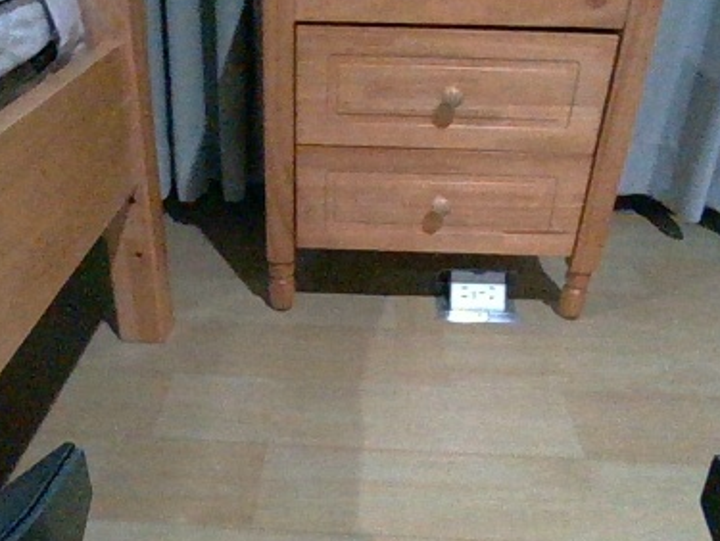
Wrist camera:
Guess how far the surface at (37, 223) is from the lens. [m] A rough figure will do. About 0.62 m.
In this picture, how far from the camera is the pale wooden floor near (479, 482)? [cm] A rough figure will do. About 80 cm.
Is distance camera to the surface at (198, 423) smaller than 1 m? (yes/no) Yes.
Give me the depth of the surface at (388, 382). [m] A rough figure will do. About 0.95 m.
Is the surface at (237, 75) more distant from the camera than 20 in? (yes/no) Yes.
